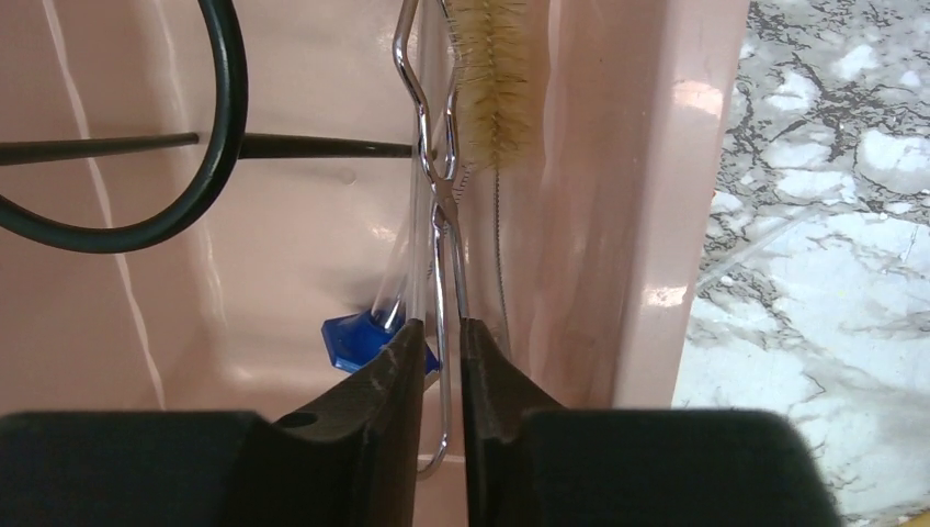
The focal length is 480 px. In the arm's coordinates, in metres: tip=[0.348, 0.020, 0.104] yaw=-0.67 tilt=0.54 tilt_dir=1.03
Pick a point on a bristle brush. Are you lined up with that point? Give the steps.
Bristle brush: at (492, 88)
Spot straight below the gripper: (465, 255)
Gap right in the image ≈ 0.012 m
Gap up in the image ≈ 0.072 m
Image right, in the arm's axes = (cos(yaw), sin(yaw)) = (cos(-0.67), sin(-0.67)) = (0.784, -0.621)
Image up, in the arm's axes = (-sin(yaw), cos(yaw)) = (0.621, 0.784)
Move = gap right * image right + gap up * image up = 0.012 * (0.784, -0.621) + 0.072 * (0.621, 0.784) = (0.054, 0.049) m
Target = tip + move = (0.348, 0.020) + (0.054, 0.049) = (0.402, 0.069) m
Distance to move = sqrt(0.054^2 + 0.049^2) = 0.073 m
Lined up (within 0.02 m)? 0.073 >= 0.02, so no
